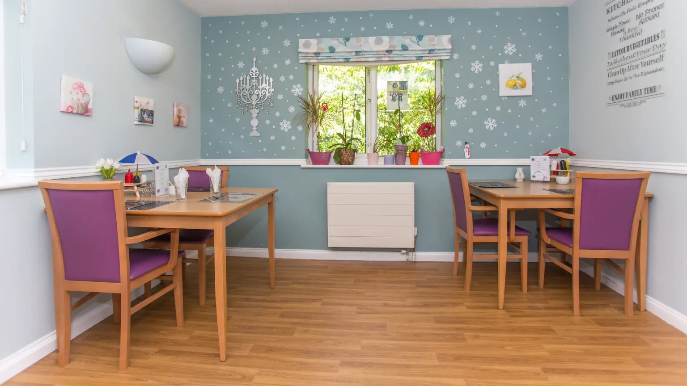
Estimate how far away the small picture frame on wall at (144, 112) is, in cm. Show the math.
Edge pixels: (143, 97), (143, 124)
Actual span ≈ 19.5 cm
Apparent span = 124 - 97 = 27 px
Focal length ≈ 420 px
Distance = focal length × actual span / apparent span = 420 × 19.5 / 27 = 303.3 cm
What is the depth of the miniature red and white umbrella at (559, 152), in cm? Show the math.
Edge pixels: (542, 154), (576, 154)
Actual span ≈ 28.0 cm
Apparent span = 576 - 542 = 34 px
Distance = focal length × actual span / apparent span = 420 × 28.0 / 34 = 345.9 cm
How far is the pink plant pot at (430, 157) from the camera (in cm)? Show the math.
Edge pixels: (419, 153), (444, 151)
Actual span ≈ 22.2 cm
Apparent span = √((444 - 419)² + (153 - 151)²) = 25 px
Distance = focal length × actual span / apparent span = 420 × 22.2 / 25 = 373.0 cm
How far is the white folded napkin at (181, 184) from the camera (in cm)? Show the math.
Edge pixels: (182, 167), (178, 200)
Actual span ≈ 19.6 cm
Apparent span = √((182 - 178)² + (200 - 167)²) = 33 px
Distance = focal length × actual span / apparent span = 420 × 19.6 / 33 = 249.5 cm
